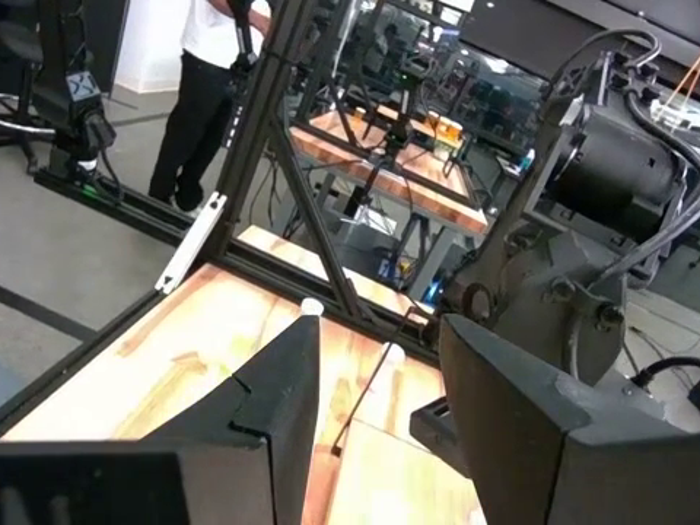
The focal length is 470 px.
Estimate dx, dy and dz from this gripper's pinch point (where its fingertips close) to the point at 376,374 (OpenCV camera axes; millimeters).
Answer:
(25, 126, 506)

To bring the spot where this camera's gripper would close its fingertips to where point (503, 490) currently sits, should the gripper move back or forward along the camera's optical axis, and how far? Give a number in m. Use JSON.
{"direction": "back", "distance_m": 0.029}

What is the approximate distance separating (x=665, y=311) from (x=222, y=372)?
198.91 inches

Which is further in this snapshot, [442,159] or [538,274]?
[442,159]

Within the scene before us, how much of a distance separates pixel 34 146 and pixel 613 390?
3.008m

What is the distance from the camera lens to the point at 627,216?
267mm

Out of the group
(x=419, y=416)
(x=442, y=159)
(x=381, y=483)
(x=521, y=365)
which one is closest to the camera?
(x=521, y=365)

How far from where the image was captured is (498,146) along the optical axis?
4.332 meters

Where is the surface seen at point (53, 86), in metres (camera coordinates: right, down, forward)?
(-0.391, -0.231, 0.614)

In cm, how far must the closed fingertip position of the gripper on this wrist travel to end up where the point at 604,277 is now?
15.8

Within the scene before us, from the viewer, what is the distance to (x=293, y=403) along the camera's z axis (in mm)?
70

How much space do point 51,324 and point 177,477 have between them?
1.858m

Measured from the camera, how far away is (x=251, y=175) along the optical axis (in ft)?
2.077

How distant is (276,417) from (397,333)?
63.3 centimetres

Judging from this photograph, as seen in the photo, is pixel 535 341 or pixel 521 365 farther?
pixel 535 341

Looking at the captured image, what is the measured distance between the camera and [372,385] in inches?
23.40

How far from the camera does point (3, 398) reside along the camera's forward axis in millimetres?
401

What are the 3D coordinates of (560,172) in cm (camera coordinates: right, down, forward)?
(12.2, -5.2, 27.4)

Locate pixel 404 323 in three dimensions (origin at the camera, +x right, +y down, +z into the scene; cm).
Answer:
(8.3, 9.1, 72.3)

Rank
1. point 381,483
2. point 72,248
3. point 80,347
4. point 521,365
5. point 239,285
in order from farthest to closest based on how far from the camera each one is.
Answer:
1. point 72,248
2. point 239,285
3. point 80,347
4. point 381,483
5. point 521,365

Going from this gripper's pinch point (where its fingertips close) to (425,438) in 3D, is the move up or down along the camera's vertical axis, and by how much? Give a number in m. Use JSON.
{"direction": "down", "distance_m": 0.094}

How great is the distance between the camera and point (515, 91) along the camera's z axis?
4186 millimetres

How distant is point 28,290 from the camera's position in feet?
5.515

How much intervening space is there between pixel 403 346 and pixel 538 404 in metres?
0.630

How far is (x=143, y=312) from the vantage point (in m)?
0.538

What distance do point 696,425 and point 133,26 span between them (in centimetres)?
475.8
